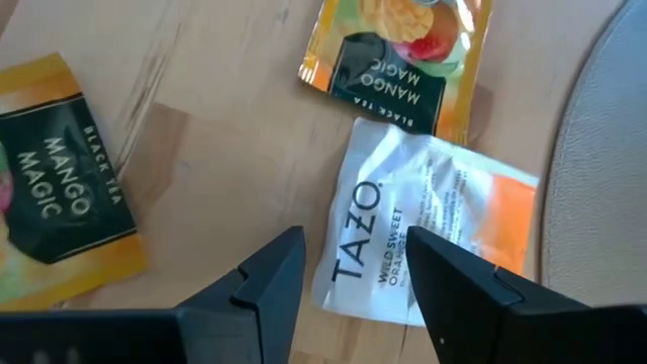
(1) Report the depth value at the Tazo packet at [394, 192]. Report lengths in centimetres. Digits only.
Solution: 10.0
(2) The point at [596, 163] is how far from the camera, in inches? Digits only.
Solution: 5.0
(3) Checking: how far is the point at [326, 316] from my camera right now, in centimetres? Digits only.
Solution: 9.7
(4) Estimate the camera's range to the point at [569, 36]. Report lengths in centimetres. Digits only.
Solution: 12.5
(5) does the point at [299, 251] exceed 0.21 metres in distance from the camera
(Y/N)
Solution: N
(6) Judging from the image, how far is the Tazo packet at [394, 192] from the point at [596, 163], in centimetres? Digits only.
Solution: 9.0
